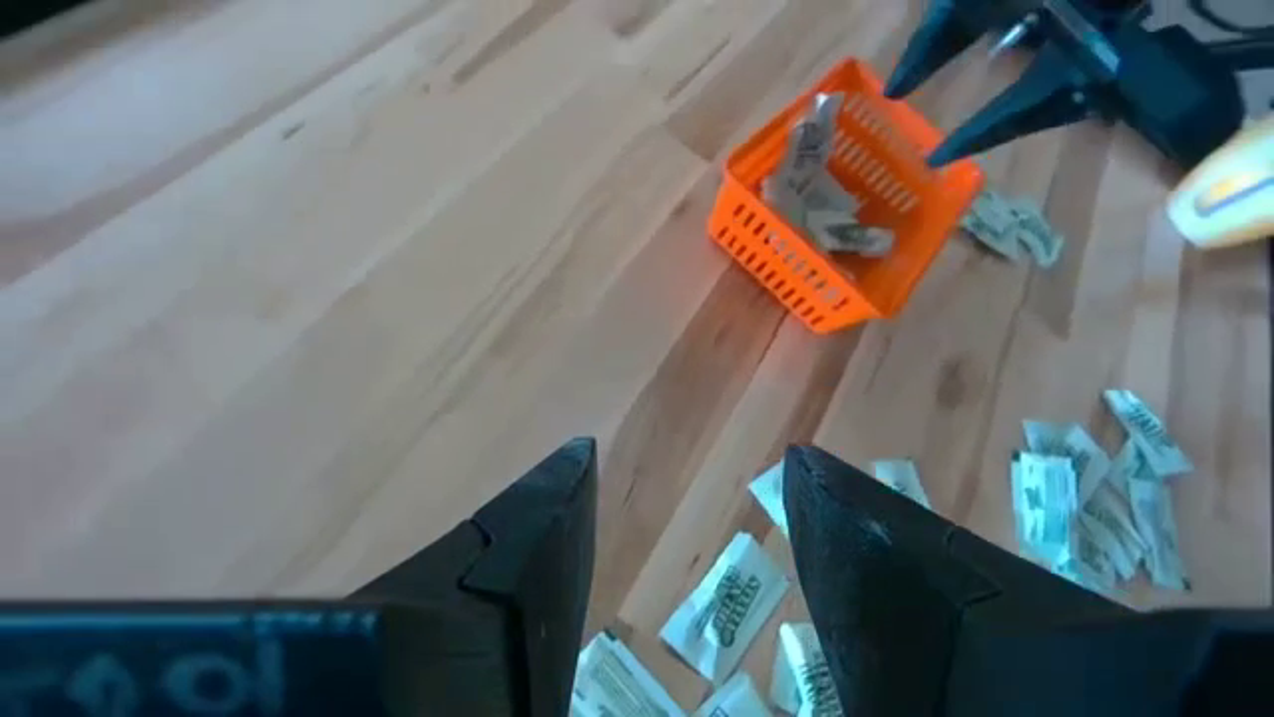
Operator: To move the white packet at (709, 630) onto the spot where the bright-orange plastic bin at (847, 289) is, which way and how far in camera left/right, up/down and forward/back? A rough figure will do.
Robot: Right: 3 inches, up: 6 inches and forward: 2 inches
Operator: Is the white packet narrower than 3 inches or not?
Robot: Yes
